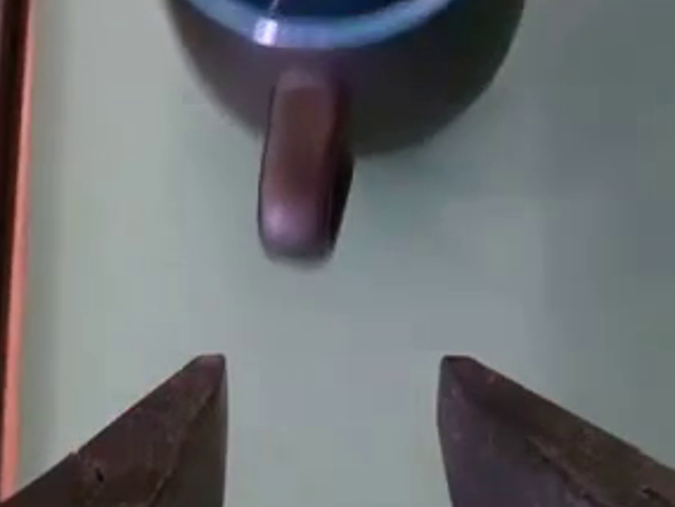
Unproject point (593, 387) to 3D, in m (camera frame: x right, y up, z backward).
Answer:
(0.080, -0.043, -0.252)

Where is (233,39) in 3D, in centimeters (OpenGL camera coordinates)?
(-2.5, 5.0, -17.8)

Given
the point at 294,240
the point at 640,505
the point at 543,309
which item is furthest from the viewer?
the point at 543,309

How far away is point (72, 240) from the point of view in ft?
0.909

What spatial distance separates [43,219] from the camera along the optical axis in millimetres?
280

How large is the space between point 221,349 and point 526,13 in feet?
0.513

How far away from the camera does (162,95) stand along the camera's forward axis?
28.2 cm

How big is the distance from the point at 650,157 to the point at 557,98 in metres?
0.035

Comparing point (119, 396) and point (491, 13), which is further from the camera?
point (119, 396)

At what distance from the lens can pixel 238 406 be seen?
0.262 m

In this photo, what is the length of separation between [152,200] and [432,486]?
0.139 meters

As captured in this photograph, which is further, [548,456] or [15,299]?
[15,299]

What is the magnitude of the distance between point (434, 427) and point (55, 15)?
209 millimetres

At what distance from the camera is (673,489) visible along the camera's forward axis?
7.0cm

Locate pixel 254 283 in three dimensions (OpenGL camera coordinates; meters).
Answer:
(-0.030, -0.010, -0.268)

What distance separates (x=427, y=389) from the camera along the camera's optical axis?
0.256 metres

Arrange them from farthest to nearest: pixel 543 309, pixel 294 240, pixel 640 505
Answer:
1. pixel 543 309
2. pixel 294 240
3. pixel 640 505

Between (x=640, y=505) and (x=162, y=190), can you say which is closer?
(x=640, y=505)

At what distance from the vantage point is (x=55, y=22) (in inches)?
11.42

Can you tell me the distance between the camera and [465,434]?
9.5 centimetres

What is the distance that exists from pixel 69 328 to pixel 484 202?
153 millimetres

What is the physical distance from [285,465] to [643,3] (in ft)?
0.641

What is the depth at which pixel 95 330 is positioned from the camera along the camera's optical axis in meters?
0.271
